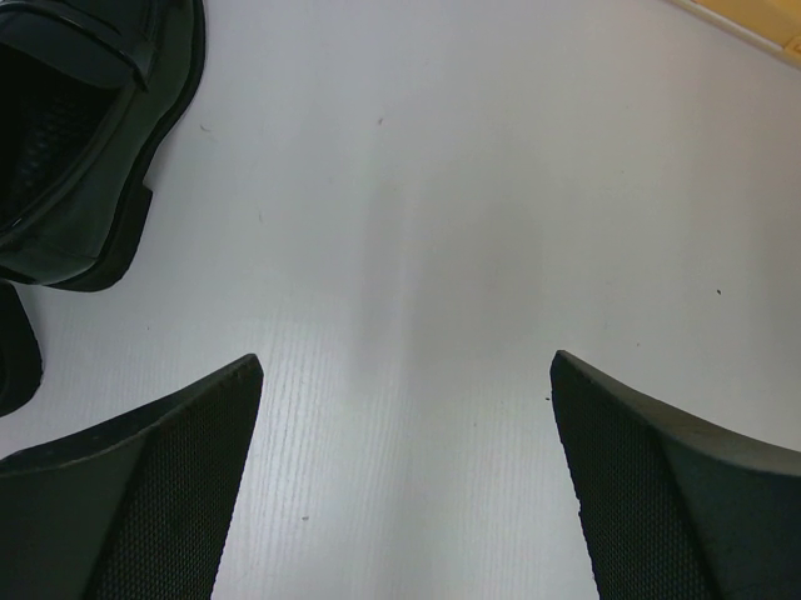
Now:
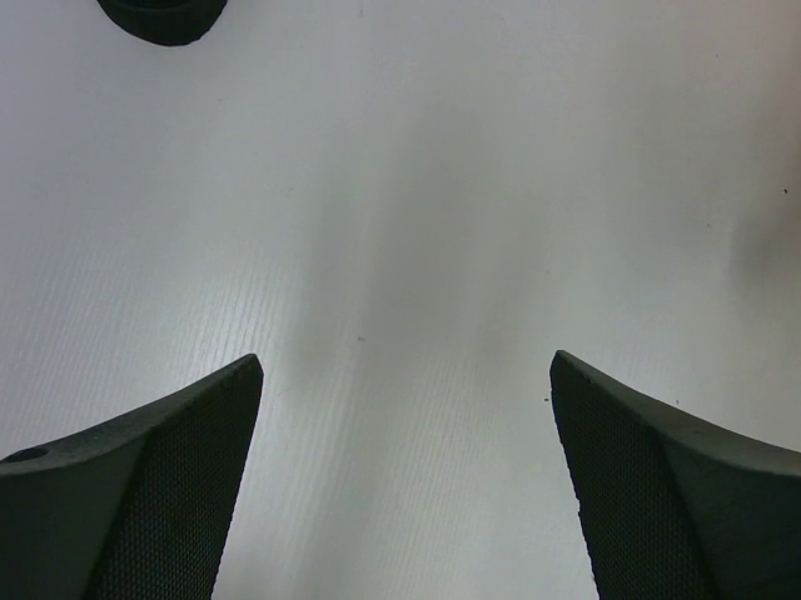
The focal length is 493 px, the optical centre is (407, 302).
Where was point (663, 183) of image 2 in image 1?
[583, 313]
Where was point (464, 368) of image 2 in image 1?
[404, 530]
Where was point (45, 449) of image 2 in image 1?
on the gripper
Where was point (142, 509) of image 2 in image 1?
on the gripper
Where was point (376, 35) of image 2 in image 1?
[276, 237]
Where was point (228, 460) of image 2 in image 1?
on the gripper
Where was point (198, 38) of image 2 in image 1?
[120, 278]
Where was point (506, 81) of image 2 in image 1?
[406, 251]
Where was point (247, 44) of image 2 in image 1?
[162, 273]
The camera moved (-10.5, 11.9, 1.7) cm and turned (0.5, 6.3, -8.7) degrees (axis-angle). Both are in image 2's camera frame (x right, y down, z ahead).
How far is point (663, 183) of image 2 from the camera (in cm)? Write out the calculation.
In image 1: (583, 313)
Lens distortion: small
With the camera's turn undone = (583, 313) rotated by (-0.5, -6.3, 8.7) degrees = (520, 339)
Disparity in y = 339 − 183 = 156 px
Pixels from centre = 339 − 302 = 37 px
Depth = (focal length × move down − pixels from centre × move ahead) ÷ disparity = (493 × 11.9 − 37 × 1.7) ÷ 156 = (5866.7 − 62.9) ÷ 156 = 5803.8 ÷ 156 = 37.2 cm
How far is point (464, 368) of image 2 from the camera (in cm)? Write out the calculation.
In image 1: (404, 530)
Lens distortion: small
With the camera's turn undone = (404, 530) rotated by (-0.5, -6.3, 8.7) degrees = (314, 530)
Disparity in y = 530 − 368 = 162 px
Pixels from centre = 530 − 302 = 228 px
Depth = (focal length × move down − pixels from centre × move ahead) ÷ disparity = (493 × 11.9 − 228 × 1.7) ÷ 162 = (5866.7 − 387.6) ÷ 162 = 5479.1 ÷ 162 = 33.8 cm
